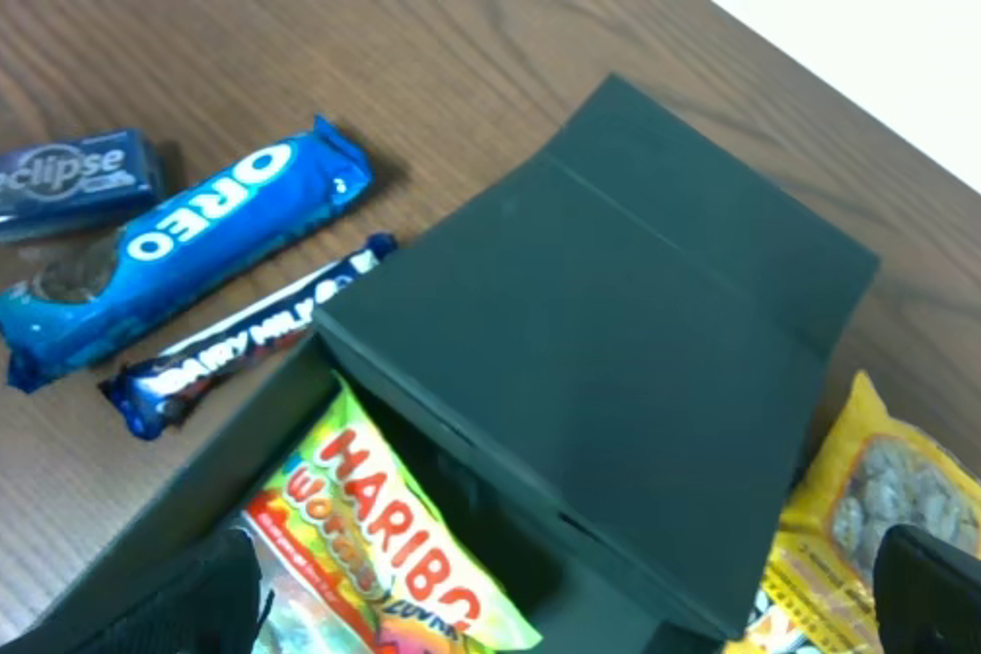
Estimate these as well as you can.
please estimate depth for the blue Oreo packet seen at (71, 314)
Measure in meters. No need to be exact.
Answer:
~0.27 m
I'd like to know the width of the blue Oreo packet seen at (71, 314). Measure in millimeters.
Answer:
~43 mm
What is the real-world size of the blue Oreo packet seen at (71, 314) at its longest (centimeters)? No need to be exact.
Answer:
~17 cm
